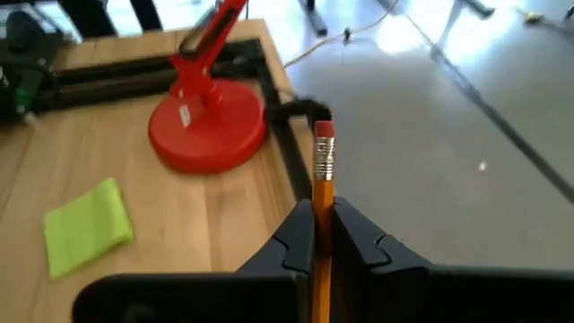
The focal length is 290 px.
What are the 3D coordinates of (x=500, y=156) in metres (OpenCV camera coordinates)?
(1.004, -0.029, 1.407)

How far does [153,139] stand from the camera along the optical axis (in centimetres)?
33.7

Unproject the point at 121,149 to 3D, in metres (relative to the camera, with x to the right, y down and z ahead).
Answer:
(-0.210, -0.016, 0.357)

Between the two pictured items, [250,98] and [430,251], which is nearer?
[250,98]

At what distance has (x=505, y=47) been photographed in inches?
77.32

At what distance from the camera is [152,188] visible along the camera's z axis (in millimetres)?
323

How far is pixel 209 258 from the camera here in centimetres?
27.6

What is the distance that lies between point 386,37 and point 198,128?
205.6 centimetres

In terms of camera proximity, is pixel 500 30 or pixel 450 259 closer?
pixel 450 259

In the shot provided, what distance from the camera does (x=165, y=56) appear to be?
0.447m

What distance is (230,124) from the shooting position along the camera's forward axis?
34.9 centimetres

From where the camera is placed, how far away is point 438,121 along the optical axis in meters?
1.557

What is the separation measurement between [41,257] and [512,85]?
2.187 metres

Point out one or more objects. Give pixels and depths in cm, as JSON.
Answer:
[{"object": "orange pencil", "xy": [322, 194], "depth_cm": 9.7}]

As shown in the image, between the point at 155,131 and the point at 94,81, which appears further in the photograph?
the point at 94,81

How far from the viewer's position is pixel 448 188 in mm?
1306

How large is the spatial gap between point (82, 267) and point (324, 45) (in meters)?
1.993

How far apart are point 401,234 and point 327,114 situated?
3.215ft
